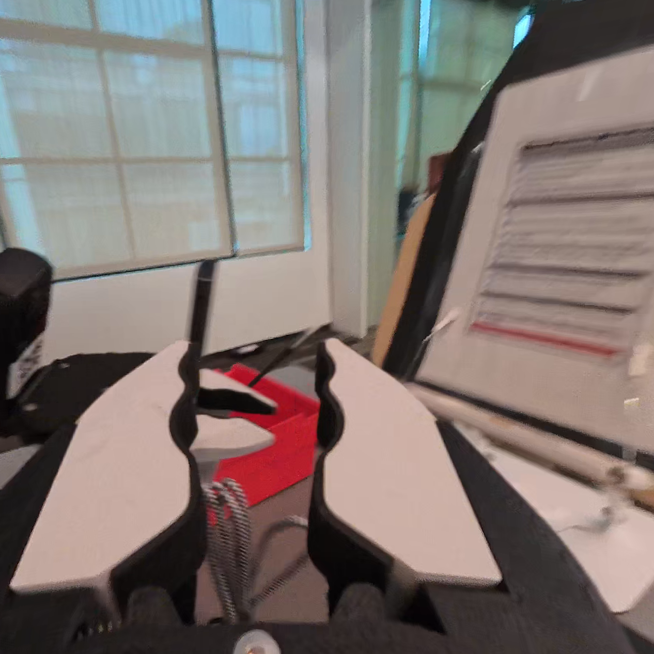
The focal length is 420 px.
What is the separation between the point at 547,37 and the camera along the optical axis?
0.487 meters

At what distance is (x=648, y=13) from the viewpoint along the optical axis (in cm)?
42.5

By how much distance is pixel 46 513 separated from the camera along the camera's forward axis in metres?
0.062

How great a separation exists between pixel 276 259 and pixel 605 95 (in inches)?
126.07

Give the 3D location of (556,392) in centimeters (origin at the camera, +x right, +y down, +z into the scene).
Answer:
(18.3, 5.7, 37.2)

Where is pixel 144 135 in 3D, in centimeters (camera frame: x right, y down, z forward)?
(-123.4, -125.3, 274.2)

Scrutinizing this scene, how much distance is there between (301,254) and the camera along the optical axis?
366.0 centimetres

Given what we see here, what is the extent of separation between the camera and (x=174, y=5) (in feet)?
9.058

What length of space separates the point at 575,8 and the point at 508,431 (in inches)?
17.14

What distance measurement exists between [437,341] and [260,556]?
28.9 cm

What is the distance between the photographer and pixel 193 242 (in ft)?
10.069

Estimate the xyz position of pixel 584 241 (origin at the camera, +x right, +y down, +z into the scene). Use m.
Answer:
(0.201, -0.064, 0.383)

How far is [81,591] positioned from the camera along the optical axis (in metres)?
0.053

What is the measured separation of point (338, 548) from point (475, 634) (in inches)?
0.87

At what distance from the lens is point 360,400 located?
0.333 feet

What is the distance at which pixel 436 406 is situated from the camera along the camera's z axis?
42.6 cm
